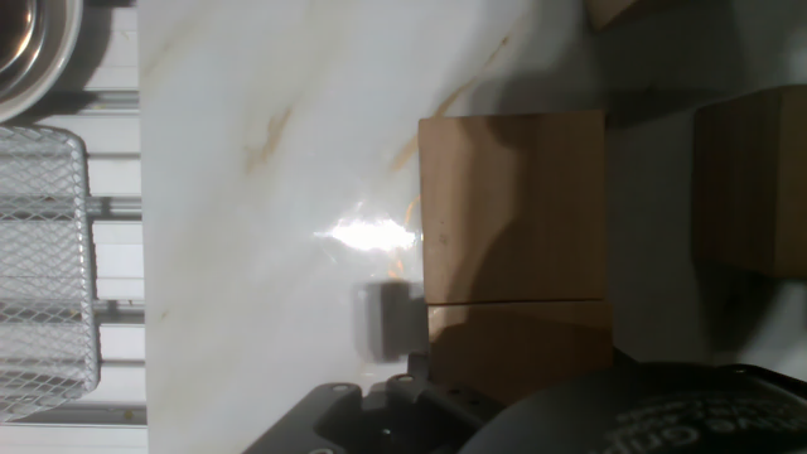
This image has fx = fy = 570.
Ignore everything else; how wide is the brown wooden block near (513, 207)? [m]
Best guess: 0.058 metres.
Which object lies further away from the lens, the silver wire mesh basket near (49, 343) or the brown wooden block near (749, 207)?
Probably the silver wire mesh basket.
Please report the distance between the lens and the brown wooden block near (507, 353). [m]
Roughly 0.184 metres.
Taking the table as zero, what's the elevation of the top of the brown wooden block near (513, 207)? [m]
It reaches 0.059 metres.
